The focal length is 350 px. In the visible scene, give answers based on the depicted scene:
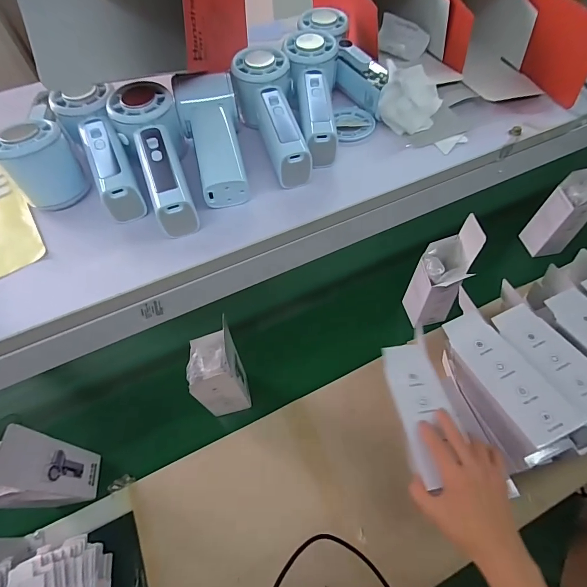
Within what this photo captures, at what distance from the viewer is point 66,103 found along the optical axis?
32.3 centimetres

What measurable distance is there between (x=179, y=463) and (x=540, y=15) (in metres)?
0.798

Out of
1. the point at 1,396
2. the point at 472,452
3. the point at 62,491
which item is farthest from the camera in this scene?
the point at 1,396

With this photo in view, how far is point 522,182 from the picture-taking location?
2.650 feet

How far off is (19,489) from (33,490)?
2.4cm

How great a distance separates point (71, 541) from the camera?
533 millimetres

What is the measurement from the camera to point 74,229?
0.314m

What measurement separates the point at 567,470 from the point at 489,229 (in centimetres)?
56.9

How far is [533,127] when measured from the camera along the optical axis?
1.194 feet

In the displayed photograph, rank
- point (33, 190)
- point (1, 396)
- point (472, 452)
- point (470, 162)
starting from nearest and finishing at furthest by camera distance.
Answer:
point (33, 190), point (470, 162), point (472, 452), point (1, 396)

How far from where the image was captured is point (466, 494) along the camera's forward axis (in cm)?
38.6

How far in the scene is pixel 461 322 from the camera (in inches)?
20.93

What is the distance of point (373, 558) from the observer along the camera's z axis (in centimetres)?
57.9

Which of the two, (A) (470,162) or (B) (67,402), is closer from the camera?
(A) (470,162)

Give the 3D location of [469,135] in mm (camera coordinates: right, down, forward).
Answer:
(179, -162, 358)

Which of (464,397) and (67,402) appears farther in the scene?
(67,402)

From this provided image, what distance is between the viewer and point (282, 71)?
1.132ft

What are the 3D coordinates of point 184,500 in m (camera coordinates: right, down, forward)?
(-0.189, 0.359, 0.609)

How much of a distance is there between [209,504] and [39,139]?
23.58 inches

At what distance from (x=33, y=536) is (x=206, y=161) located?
0.679 m

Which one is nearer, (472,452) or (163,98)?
(163,98)

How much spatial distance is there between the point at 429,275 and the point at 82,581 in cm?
70.8

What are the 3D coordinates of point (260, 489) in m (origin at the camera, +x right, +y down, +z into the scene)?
(-0.060, 0.360, 0.647)
